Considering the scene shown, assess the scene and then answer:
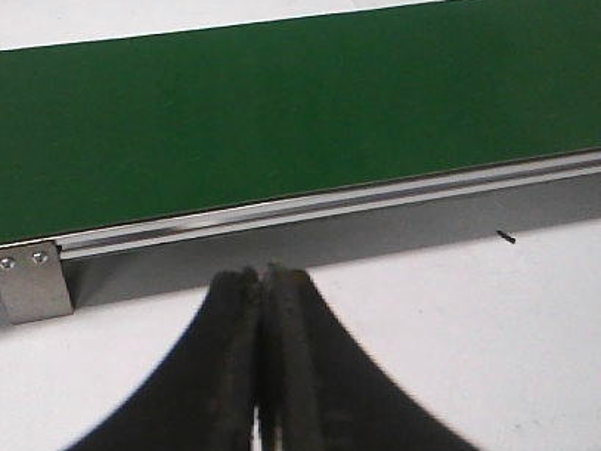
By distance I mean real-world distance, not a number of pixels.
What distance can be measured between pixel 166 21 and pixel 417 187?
0.917 feet

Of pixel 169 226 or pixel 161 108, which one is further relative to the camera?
pixel 161 108

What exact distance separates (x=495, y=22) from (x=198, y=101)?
0.212m

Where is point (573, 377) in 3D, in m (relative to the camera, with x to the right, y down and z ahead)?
(0.146, 0.080, 0.411)

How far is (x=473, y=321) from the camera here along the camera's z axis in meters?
0.426

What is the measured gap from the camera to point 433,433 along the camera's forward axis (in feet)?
0.250

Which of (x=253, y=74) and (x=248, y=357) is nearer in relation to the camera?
(x=248, y=357)

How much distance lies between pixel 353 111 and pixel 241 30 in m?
0.100

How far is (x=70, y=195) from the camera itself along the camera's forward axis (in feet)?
1.216

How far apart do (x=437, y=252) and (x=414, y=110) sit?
89mm

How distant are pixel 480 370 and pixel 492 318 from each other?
34 mm

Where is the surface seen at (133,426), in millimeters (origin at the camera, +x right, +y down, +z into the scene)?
(-17, 20, 75)

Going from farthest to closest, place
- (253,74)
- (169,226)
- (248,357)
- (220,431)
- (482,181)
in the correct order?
(253,74)
(482,181)
(169,226)
(248,357)
(220,431)

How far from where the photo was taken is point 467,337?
42.0 cm

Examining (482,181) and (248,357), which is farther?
(482,181)

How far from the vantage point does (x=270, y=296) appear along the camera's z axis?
112mm

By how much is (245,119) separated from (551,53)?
20.7 cm

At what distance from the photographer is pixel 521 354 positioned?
417 millimetres

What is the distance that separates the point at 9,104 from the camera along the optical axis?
40.8 cm

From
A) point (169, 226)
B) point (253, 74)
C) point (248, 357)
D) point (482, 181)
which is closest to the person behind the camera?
point (248, 357)

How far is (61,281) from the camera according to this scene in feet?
1.247

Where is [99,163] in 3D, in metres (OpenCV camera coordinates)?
(-0.109, -0.033, 0.386)

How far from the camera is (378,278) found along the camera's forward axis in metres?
0.438
